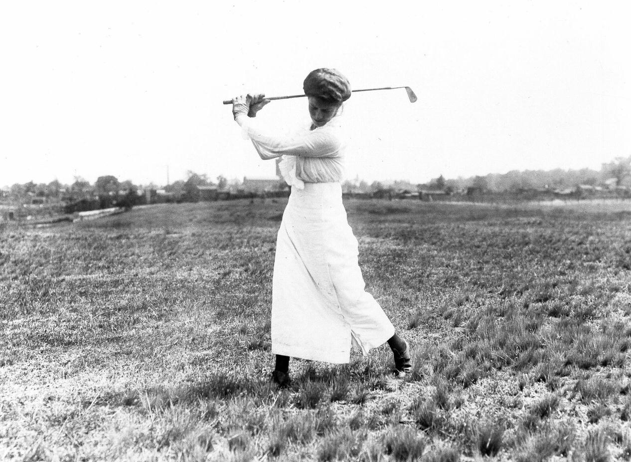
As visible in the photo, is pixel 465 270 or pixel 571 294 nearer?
pixel 571 294

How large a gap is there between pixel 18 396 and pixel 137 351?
103 centimetres

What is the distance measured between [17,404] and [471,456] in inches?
106

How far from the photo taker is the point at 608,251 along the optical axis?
8.60 meters

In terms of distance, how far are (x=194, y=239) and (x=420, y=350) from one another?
6804 millimetres

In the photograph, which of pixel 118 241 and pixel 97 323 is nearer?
pixel 97 323

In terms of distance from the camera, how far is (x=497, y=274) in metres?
7.23

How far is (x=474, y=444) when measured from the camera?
2.54m

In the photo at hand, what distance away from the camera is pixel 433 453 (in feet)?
7.98

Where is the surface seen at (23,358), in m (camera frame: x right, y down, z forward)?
(-2.29, 1.00, 4.00)

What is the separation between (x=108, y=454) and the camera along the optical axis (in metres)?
2.46

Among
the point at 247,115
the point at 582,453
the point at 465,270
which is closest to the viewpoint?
the point at 582,453

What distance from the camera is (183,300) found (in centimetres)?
591

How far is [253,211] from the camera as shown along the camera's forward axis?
12385mm

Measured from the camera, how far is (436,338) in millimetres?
4646

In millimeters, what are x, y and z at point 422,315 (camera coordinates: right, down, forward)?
(1111, 878, 5256)

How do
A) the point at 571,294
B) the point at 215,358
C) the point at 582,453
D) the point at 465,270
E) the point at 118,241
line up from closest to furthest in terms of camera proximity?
the point at 582,453 < the point at 215,358 < the point at 571,294 < the point at 465,270 < the point at 118,241

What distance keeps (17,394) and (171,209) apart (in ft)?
26.5

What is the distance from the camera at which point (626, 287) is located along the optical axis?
6085 millimetres

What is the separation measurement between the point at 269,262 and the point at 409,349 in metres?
4.36

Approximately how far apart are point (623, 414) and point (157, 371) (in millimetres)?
2999

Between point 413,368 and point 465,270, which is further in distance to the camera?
point 465,270

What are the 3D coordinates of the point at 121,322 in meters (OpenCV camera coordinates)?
(-1.92, 0.90, 5.02)
